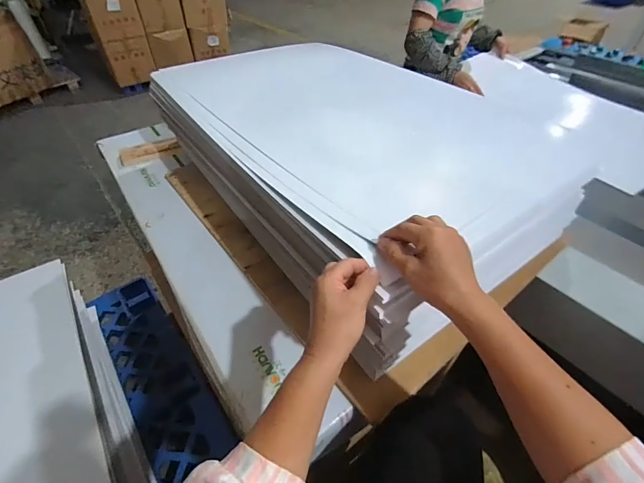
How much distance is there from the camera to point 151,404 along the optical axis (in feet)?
3.82

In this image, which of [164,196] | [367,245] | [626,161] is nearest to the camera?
[367,245]

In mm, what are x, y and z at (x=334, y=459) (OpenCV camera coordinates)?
(18, 295, 462)

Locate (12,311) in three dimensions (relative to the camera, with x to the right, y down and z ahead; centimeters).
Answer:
(-90.7, 20.5, 100.1)

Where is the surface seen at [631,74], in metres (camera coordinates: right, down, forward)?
(1.348, -0.729, 1.491)

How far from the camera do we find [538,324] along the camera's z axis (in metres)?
0.67

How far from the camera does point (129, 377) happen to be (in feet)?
4.00

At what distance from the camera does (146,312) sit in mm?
1410

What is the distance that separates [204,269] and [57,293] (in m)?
0.70

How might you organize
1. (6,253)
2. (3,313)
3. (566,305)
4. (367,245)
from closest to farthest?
(367,245)
(566,305)
(3,313)
(6,253)

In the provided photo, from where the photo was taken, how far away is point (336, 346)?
1.095 ft

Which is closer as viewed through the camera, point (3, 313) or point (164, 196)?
point (164, 196)

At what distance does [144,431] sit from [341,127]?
1.10 m

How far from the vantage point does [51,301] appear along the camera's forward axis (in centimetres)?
103.2

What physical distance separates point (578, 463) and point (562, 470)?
1.8cm

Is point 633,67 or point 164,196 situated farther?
point 633,67

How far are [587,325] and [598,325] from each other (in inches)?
0.68

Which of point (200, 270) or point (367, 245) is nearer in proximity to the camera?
point (367, 245)

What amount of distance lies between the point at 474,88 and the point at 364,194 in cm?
87.4

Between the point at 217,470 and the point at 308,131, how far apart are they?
61.4 centimetres

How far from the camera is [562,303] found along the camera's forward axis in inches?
25.00

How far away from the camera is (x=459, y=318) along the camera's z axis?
327 mm

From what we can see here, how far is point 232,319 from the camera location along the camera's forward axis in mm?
597
